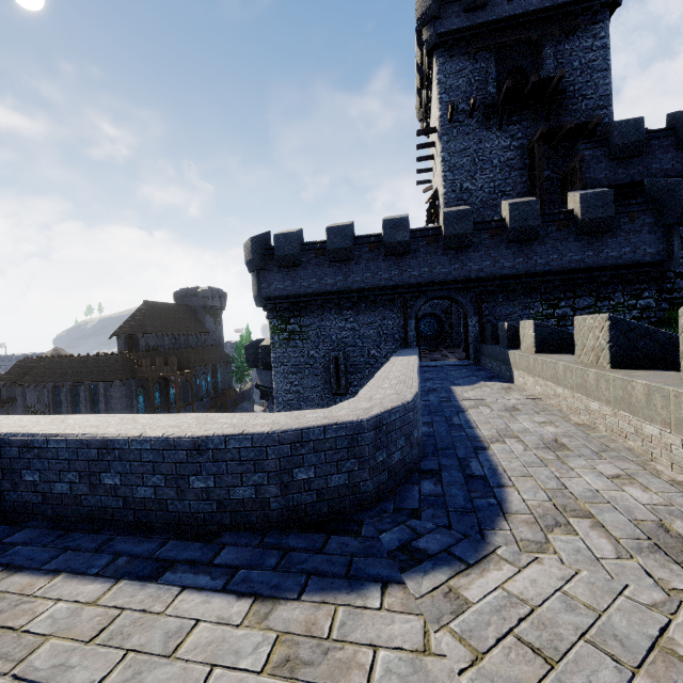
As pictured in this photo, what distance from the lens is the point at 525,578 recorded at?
263 cm

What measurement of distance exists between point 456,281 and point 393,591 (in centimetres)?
1650

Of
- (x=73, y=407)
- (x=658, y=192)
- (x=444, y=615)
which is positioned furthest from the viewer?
(x=73, y=407)

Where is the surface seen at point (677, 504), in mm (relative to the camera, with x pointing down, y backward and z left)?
(1680, -3525, -3465)

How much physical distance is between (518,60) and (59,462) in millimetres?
29876

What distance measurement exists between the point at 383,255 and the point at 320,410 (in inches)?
592

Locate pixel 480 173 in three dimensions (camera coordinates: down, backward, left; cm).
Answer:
(-1064, -2161, -881)

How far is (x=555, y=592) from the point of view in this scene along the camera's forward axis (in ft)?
8.09

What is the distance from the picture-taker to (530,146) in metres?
20.3

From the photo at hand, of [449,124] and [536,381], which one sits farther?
[449,124]

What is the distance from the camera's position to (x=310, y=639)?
2229 millimetres

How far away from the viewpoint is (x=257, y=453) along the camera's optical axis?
11.5 ft

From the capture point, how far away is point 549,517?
3.46 metres

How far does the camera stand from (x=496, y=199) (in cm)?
2145

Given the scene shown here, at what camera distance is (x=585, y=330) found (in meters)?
6.82

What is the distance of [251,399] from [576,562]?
72.3 metres

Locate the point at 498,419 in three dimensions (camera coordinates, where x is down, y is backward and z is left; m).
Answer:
(1.61, -7.01, -3.23)

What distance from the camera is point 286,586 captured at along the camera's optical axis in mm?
2693

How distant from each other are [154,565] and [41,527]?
1.85 metres

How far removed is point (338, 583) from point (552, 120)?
26808 millimetres

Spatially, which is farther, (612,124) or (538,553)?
(612,124)

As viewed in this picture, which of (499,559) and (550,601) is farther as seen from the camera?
(499,559)

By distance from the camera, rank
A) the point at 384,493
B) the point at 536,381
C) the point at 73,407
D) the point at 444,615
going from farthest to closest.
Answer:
1. the point at 73,407
2. the point at 536,381
3. the point at 384,493
4. the point at 444,615
